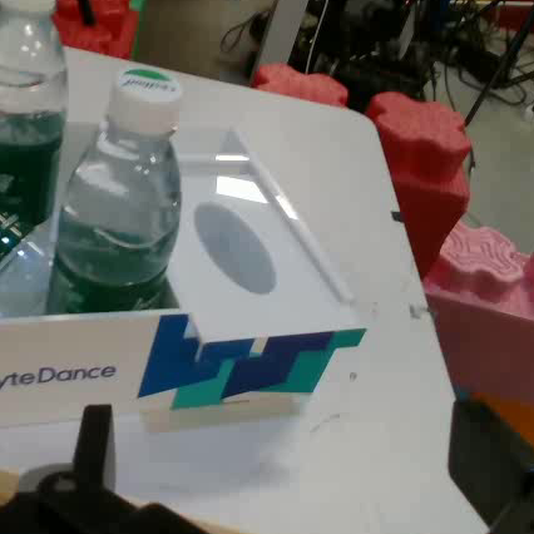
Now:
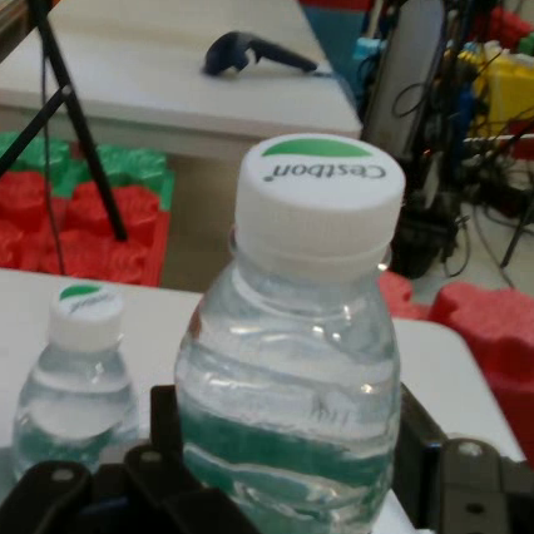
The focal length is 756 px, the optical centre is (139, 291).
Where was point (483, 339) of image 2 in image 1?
[401, 138]
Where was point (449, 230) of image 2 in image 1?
[417, 81]
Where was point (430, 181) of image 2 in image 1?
[406, 31]
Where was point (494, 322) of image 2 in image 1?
[415, 128]
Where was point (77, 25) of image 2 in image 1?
out of view
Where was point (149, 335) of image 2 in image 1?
[104, 94]
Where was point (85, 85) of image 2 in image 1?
out of view
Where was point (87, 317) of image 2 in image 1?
out of view
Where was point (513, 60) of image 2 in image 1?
out of view
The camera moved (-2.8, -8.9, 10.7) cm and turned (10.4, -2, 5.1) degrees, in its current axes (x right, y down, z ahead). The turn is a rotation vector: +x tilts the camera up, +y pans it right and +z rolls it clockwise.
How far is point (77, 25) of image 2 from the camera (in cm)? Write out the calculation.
Match in image 1: out of view, so can't triangulate
Depth ~ 153.5 cm
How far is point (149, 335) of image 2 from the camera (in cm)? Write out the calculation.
Match in image 1: (104, 94)
Lens distortion: small
With the camera's turn undone = (104, 94) rotated by (-10.4, 2, -5.1) degrees = (120, 238)
Parallax in y = 238 - 335 = -97 px
Pixels from centre = 238 - 291 = -53 px
Depth = (focal length * move down - pixels from centre * move ahead) / parallax = (756 * (-8.9) - (-53) * 10.7) / (-97) = (-6728.4 - (-567.1)) / (-97) = -6161.3 / (-97) = 63.5 cm
